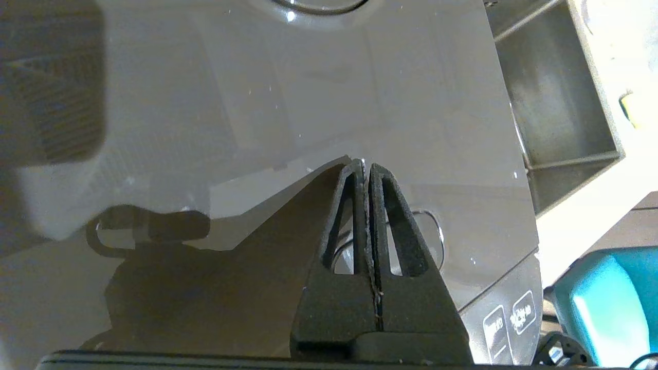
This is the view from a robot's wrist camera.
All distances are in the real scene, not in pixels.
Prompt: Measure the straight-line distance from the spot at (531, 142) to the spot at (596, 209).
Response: About 14.0 in, straight-line.

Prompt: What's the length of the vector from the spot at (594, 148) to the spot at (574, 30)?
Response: Just about 11.1 in.

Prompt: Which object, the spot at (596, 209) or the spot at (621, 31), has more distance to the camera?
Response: the spot at (621, 31)

